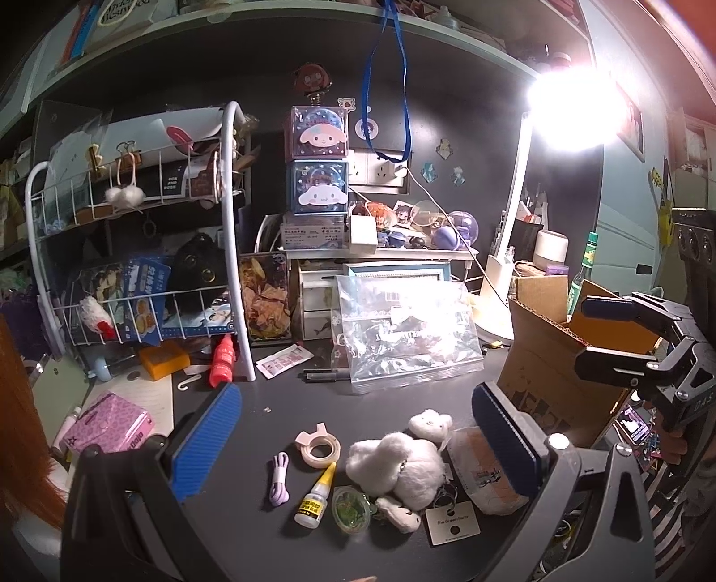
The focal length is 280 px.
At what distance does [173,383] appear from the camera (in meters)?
0.331

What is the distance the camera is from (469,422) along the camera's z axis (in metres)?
0.309

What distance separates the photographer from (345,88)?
1.437 feet

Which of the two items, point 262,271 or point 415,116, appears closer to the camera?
point 262,271

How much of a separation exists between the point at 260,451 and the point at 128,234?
43.2 centimetres

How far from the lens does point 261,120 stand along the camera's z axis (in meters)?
0.426

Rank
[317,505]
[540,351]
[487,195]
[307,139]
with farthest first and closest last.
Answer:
[487,195] → [307,139] → [540,351] → [317,505]

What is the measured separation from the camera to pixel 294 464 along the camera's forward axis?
0.249 metres

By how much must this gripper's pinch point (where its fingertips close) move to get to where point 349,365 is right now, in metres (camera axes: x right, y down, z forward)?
(-0.010, 0.049, 0.229)

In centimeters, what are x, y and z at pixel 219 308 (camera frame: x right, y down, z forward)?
(-18.7, 0.7, 34.0)

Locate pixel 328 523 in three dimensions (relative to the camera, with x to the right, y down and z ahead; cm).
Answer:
(-2.6, 20.1, 19.0)

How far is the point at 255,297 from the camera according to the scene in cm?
41.2

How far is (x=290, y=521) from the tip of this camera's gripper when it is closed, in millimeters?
186

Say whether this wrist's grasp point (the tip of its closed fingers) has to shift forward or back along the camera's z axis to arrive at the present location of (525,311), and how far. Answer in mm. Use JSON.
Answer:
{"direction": "forward", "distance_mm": 97}

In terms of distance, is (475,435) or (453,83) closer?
(475,435)

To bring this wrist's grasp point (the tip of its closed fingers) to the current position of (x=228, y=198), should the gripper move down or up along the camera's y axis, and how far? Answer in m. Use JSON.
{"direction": "up", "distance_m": 0.147}

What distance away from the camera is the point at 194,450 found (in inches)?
2.61

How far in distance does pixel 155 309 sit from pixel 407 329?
0.362 metres

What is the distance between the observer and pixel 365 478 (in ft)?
0.680

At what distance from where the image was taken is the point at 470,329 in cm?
42.7

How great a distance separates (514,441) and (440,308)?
36.7 centimetres

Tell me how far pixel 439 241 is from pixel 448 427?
307 mm

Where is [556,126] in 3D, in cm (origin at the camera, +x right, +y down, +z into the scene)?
(38.3, -33.8, 33.9)

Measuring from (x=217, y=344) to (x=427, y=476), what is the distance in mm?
368

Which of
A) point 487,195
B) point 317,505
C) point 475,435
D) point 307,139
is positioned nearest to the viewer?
point 317,505

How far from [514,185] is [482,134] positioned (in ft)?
0.705
